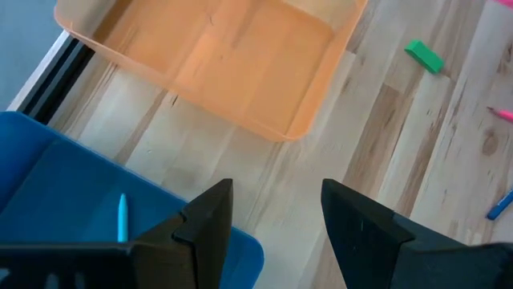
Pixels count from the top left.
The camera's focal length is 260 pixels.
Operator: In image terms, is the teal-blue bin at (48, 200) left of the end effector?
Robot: yes
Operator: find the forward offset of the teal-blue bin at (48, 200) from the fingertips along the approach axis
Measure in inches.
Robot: 5.2 inches
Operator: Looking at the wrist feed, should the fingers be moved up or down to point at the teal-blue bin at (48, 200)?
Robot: down
